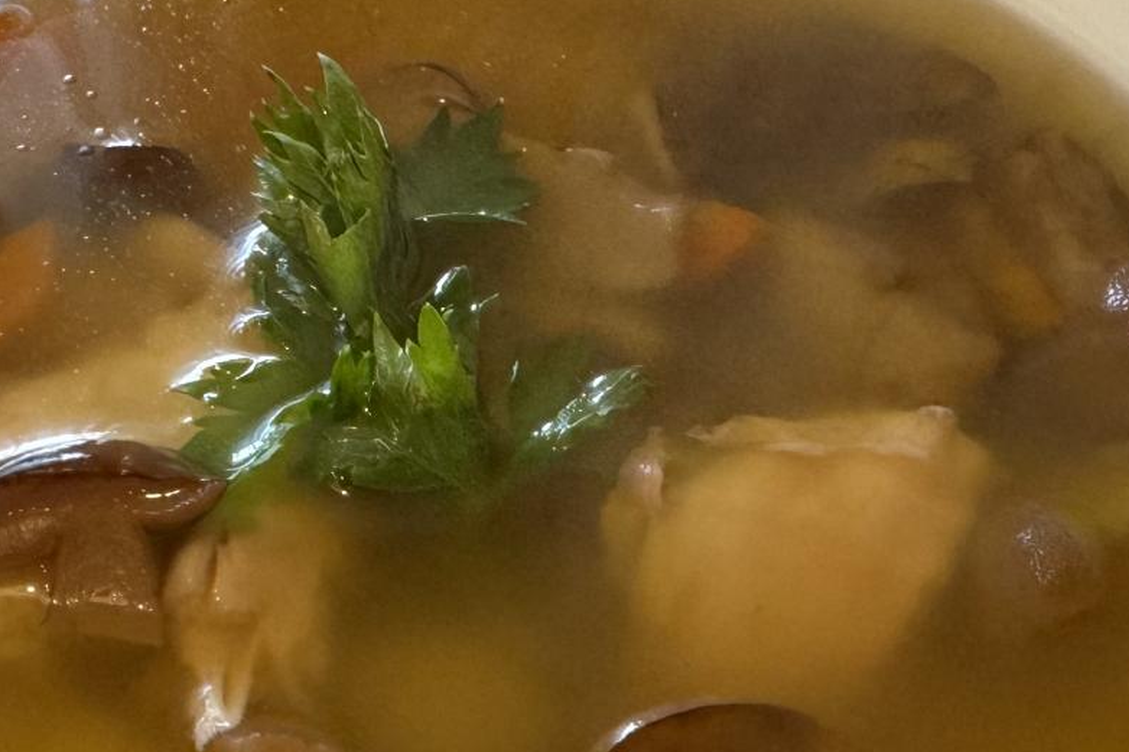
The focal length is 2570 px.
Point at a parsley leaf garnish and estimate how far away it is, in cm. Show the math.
Pixel: (384, 312)
Opposite edges: (279, 80), (451, 490)
Size in the image = √((451 − 279)² + (490 − 80)²) = 445 px
Physical size ≈ 4.0 cm
Depth = focal length × physical size ÷ size in the image = 2570 × 4.0 ÷ 445 = 23.1 cm
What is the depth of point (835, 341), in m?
0.244
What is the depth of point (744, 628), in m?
0.224
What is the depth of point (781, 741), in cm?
21.3
